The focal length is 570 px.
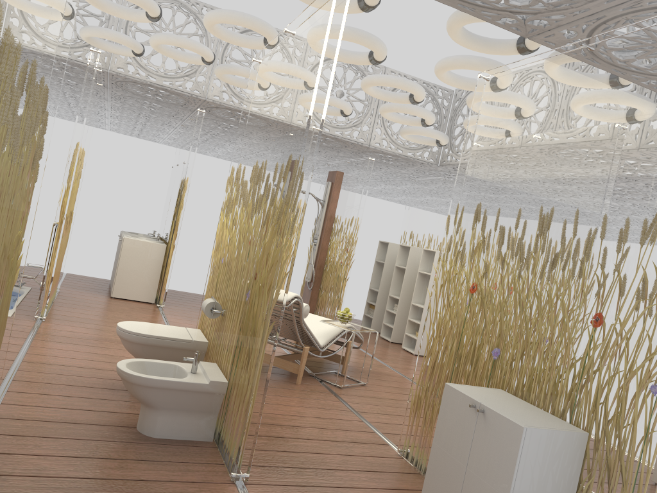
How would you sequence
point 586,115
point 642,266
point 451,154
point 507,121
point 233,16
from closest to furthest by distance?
1. point 642,266
2. point 586,115
3. point 507,121
4. point 233,16
5. point 451,154

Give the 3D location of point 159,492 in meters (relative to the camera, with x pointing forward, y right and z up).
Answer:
(2.65, -0.79, -1.14)

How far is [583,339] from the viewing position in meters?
2.59

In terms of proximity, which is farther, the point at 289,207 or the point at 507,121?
the point at 507,121

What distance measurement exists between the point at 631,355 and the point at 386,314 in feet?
21.3

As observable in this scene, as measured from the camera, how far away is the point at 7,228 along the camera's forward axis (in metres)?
2.10

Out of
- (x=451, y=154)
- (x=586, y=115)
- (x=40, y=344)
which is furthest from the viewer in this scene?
(x=451, y=154)

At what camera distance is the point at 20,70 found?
1.74 metres

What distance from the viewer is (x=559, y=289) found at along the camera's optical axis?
9.13 feet

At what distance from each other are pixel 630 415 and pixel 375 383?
139 inches

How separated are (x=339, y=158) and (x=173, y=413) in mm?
7533

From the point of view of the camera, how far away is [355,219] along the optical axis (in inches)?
326

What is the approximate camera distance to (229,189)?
14.4 feet

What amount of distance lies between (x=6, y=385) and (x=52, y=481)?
4.33 feet

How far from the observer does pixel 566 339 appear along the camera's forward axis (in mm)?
2687

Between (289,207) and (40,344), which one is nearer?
(289,207)

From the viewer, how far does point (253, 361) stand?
2.94m

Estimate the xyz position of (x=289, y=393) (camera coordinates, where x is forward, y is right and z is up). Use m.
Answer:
(4.70, -0.32, -1.22)

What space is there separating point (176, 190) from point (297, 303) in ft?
11.5

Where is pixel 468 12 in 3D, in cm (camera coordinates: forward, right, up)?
(335, 82, 138)

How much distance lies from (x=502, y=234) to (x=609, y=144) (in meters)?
0.78

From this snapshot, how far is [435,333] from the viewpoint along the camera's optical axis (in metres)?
3.68

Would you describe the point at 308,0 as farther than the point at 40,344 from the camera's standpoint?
No
